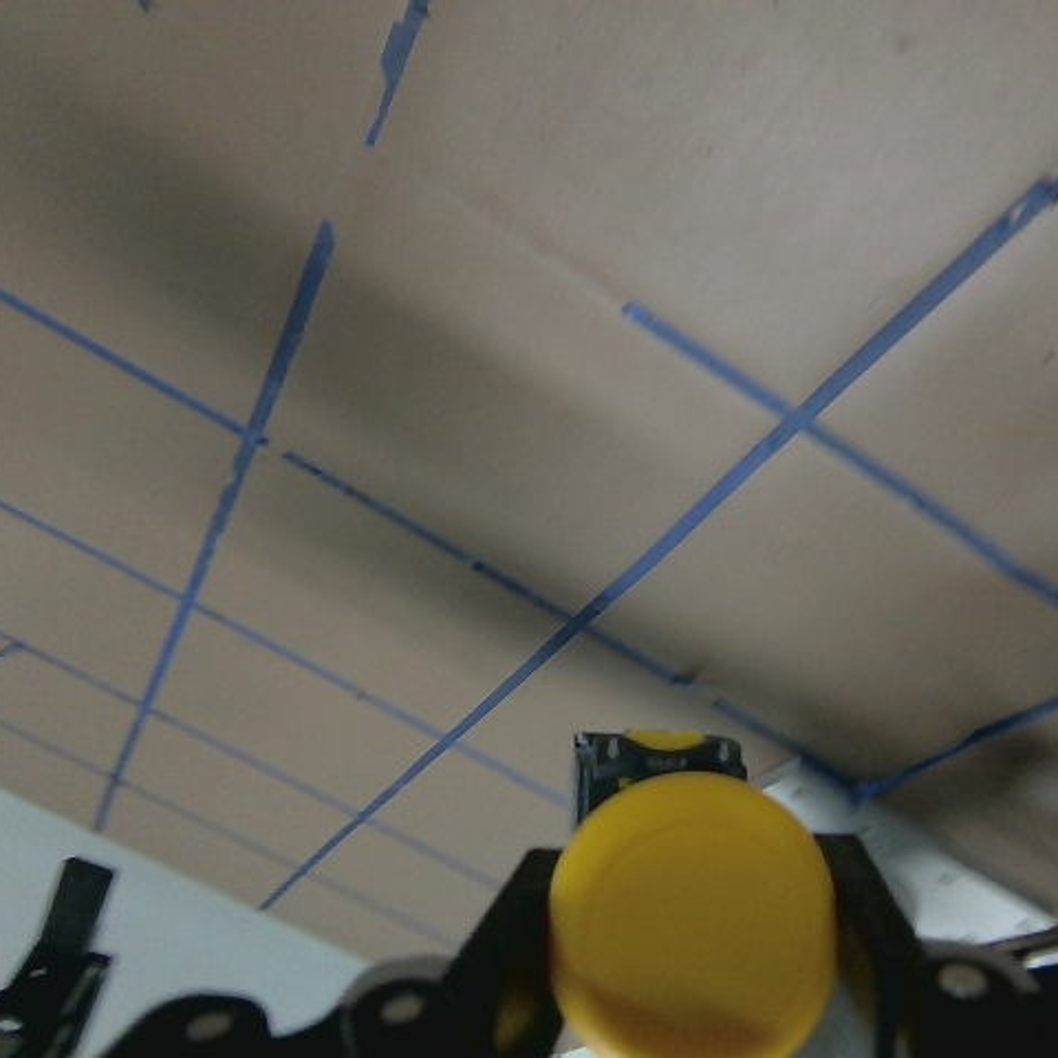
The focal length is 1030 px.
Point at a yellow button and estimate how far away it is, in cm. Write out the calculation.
Position in the image: (695, 937)
Edge pixels: (552, 915), (834, 915)
Size in pixels = 834 - 552 = 282 px
True size ≈ 3.8 cm
Depth = focal length × true size / size in pixels = 1030 × 3.8 / 282 = 13.9 cm
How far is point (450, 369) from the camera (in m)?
0.55
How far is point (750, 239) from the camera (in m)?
0.44
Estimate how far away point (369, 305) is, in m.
0.53
